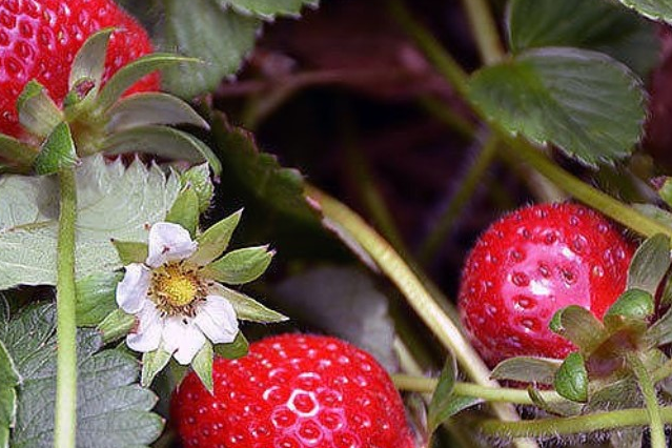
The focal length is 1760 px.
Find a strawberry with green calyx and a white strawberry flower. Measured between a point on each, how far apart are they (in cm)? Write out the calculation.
Strawberry with green calyx: pixel (27, 55), depth ≈ 22.1 cm
White strawberry flower: pixel (174, 299), depth ≈ 21.1 cm
Offset across the image ≈ 3.6 cm
Depth offset = 22.1 - 21.1 = 1.0 cm
Distance = √(offset across the image² + depth offset²) = √(3.6² + 1.0²) = 3.7 cm
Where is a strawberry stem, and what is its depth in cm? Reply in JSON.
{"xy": [66, 380], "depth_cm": 19.9}
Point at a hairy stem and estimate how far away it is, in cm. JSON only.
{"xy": [578, 424], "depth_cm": 21.4}
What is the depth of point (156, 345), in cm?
21.0
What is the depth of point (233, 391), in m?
0.222
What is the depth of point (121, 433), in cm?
20.6
